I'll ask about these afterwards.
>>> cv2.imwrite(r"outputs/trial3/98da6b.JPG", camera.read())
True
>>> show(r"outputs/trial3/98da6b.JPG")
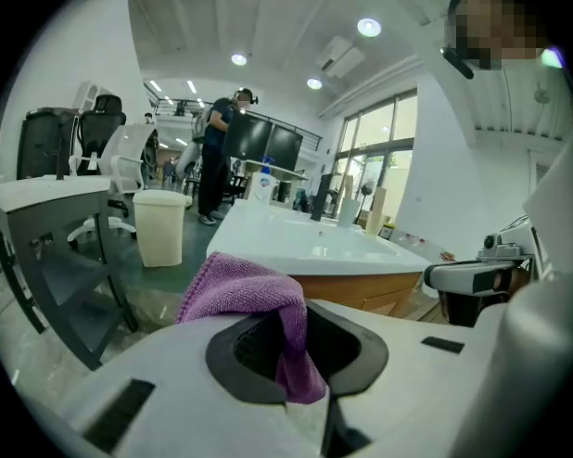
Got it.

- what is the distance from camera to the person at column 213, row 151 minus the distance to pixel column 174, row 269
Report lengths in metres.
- 0.607 metres
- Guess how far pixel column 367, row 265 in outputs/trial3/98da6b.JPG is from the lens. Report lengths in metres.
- 0.205 metres
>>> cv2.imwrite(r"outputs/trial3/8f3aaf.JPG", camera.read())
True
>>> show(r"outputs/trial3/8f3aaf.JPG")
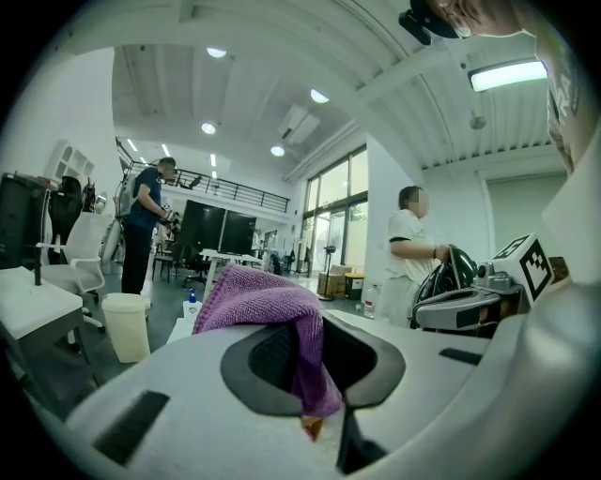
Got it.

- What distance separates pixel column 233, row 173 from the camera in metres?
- 5.850 metres
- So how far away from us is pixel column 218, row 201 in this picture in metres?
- 5.400 metres
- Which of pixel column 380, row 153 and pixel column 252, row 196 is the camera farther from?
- pixel column 252, row 196
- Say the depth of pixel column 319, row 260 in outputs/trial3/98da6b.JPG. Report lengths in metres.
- 0.175 metres
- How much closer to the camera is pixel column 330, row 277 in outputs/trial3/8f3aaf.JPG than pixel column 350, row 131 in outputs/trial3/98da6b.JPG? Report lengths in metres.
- 1.681 metres
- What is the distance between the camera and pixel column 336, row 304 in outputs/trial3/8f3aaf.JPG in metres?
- 2.474 metres
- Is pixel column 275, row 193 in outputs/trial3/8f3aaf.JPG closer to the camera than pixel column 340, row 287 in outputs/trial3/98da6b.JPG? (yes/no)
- no
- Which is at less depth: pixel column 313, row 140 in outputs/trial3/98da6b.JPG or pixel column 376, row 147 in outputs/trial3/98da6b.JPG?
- pixel column 376, row 147 in outputs/trial3/98da6b.JPG
